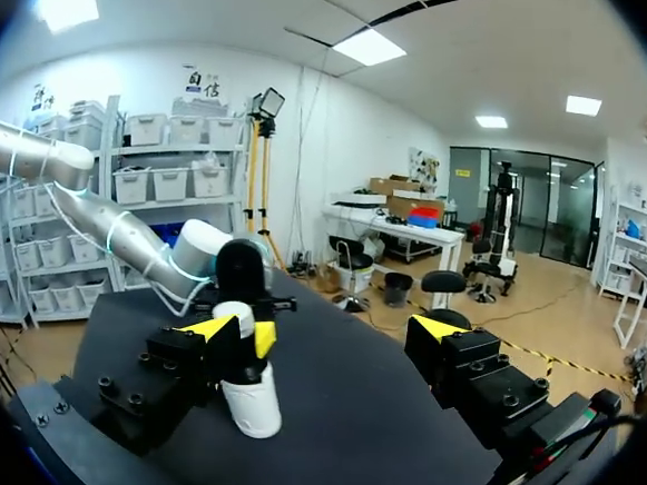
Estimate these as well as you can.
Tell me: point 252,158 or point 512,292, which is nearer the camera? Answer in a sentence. Point 252,158 and point 512,292 differ in depth, and the closer of them is point 252,158.
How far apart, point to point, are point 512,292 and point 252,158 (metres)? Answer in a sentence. Measured in 3D, the distance from point 512,292 to point 252,158 is 3.09 m.
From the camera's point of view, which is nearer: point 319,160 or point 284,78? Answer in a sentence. When point 319,160 and point 284,78 are compared by distance to the camera, the closer is point 284,78.
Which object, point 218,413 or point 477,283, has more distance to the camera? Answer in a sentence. Ranking point 218,413 and point 477,283 by depth, the farther comes out as point 477,283.
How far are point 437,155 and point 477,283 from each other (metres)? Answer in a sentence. Taking depth into account, point 437,155 and point 477,283 are 2.90 m apart.
